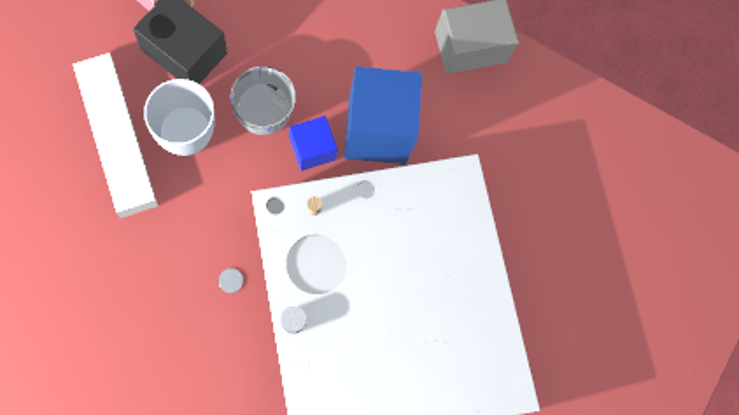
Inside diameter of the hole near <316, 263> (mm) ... 48 millimetres
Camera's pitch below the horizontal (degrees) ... 75°
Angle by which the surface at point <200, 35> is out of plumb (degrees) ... 90°
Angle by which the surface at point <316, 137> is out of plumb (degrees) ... 90°
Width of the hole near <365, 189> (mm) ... 15 millimetres
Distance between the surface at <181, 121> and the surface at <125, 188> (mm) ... 79 millimetres
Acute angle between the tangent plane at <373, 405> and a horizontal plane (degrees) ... 0°
